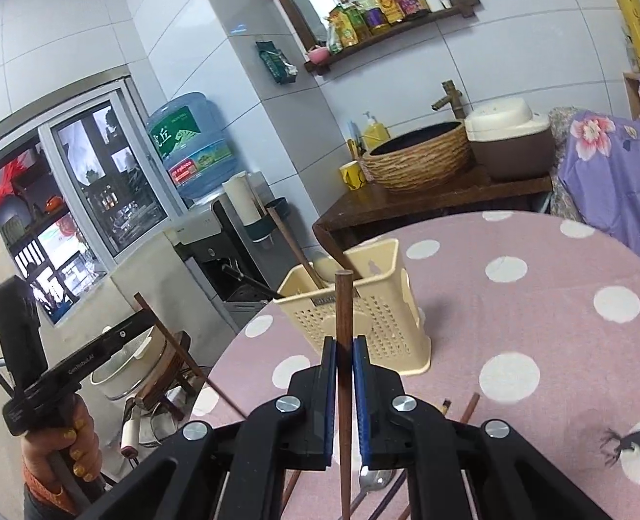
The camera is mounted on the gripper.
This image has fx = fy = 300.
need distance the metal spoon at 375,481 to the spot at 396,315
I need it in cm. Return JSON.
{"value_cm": 17.4}
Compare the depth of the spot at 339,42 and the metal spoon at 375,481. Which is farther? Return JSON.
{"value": "spot at 339,42"}
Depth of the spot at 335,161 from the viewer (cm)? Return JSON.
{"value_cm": 123.9}
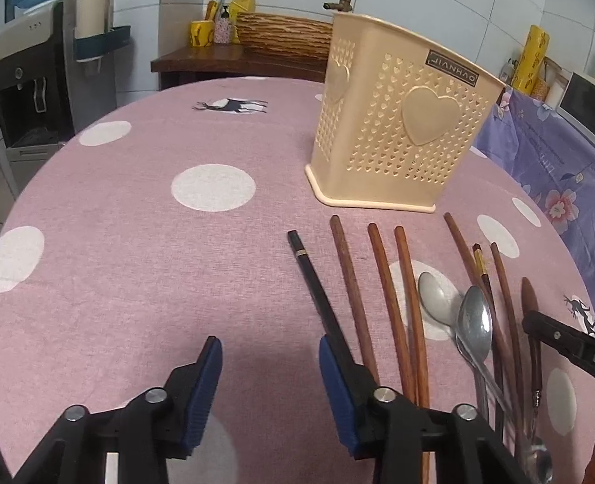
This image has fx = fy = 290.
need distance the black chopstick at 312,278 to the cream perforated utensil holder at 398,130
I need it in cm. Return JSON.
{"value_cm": 12.8}
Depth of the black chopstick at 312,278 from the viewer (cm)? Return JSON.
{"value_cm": 17.7}
